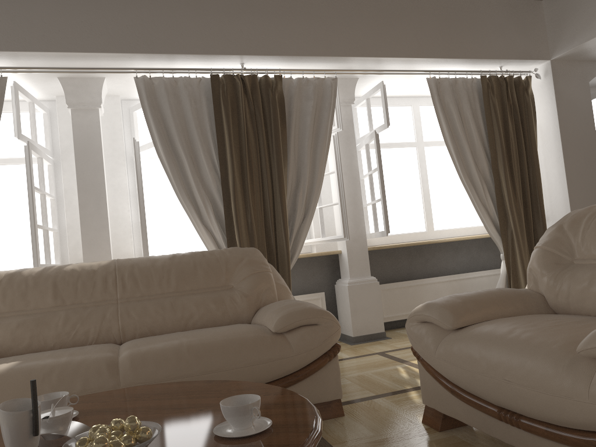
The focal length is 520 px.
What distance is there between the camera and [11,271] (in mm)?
2842

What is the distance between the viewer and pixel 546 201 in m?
4.82

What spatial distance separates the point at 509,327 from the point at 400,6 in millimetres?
3188

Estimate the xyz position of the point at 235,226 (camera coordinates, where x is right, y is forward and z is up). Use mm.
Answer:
(-448, 3694, -23)

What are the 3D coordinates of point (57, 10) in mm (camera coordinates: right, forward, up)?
(-1598, 3428, 1417)

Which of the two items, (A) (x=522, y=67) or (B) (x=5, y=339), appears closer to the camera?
(B) (x=5, y=339)

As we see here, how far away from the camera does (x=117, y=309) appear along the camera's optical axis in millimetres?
2773

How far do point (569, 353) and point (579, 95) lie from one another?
13.0 feet

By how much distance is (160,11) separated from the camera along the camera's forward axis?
11.9 ft

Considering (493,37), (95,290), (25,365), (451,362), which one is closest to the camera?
(451,362)

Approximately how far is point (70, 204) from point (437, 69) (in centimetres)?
334

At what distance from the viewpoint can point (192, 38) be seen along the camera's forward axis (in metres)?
3.68

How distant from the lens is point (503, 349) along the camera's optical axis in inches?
69.4

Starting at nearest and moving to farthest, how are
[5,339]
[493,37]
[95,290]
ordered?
1. [5,339]
2. [95,290]
3. [493,37]

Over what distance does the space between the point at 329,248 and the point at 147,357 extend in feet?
8.94

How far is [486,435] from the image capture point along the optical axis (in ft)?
6.94

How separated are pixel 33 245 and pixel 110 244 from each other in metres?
0.53

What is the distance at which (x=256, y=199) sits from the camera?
385 centimetres

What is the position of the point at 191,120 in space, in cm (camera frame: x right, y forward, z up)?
(-79, 380, 76)

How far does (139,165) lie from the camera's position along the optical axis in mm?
3831

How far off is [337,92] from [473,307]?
271cm

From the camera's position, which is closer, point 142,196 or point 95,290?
point 95,290

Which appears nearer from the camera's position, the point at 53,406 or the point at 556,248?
the point at 53,406
